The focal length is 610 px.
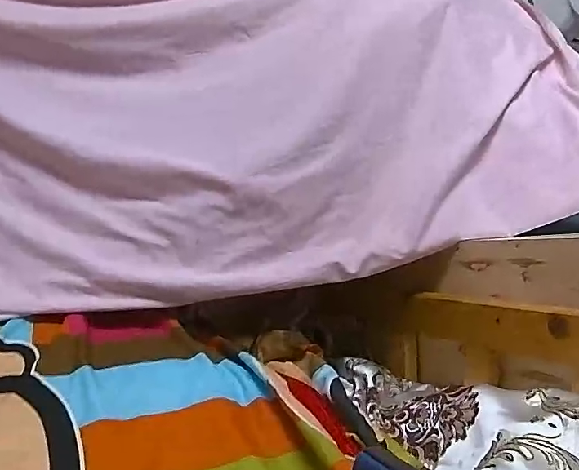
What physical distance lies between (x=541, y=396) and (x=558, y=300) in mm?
122

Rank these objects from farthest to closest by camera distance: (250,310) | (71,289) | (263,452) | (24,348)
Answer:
(250,310), (71,289), (24,348), (263,452)

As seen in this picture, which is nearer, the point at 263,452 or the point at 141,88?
the point at 263,452

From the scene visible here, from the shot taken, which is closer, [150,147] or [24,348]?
[24,348]

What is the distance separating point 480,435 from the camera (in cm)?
52.9

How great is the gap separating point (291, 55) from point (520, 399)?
52.8cm

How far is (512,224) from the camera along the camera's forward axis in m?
0.778

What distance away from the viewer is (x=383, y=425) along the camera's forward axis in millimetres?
641

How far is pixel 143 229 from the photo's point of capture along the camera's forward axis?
0.788m

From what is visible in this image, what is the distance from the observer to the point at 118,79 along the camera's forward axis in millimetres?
831

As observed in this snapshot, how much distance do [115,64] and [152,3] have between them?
110 millimetres

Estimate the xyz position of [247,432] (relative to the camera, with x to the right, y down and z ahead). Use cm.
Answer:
(-4.1, 20.9, 62.8)

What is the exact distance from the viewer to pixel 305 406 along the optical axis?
24.94 inches

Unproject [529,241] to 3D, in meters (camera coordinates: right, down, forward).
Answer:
(0.278, 0.001, 0.666)

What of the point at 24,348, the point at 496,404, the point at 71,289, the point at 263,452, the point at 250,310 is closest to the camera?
the point at 496,404

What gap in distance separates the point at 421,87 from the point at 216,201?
1.076 feet

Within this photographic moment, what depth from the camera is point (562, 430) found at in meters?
0.482

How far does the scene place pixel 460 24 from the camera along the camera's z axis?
85.4cm

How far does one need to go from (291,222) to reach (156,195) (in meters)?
0.180

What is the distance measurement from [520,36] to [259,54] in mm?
435

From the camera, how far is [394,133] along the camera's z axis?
2.678 ft

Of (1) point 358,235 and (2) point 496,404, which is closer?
(2) point 496,404

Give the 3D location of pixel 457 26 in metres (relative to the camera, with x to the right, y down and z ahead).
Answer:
(0.259, -0.309, 0.850)
